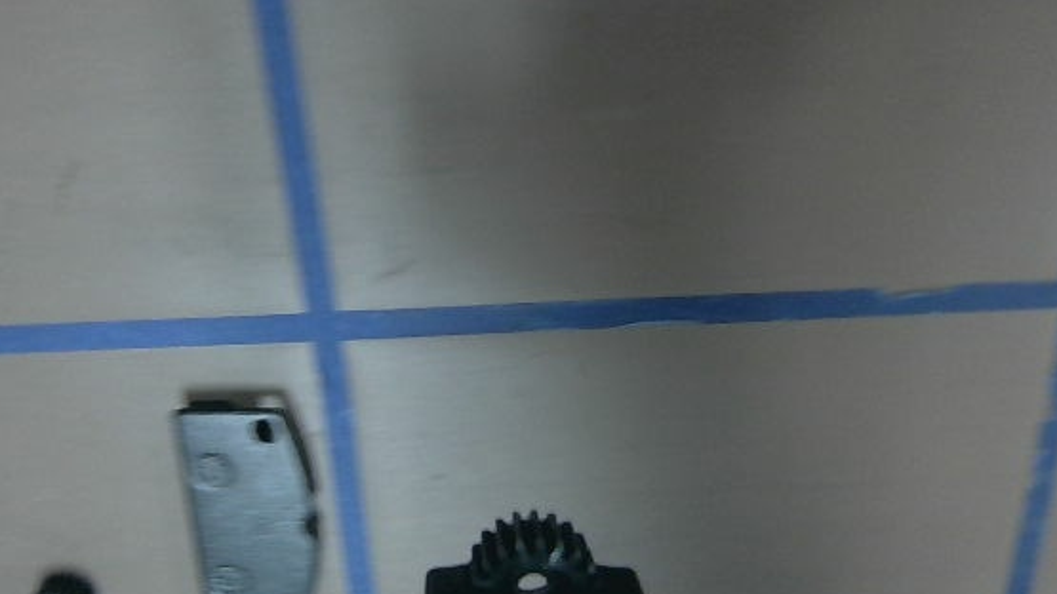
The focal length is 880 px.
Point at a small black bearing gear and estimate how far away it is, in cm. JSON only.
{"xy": [530, 568], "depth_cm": 15.0}
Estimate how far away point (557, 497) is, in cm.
30.8
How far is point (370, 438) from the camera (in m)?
0.298
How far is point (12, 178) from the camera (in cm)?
26.3
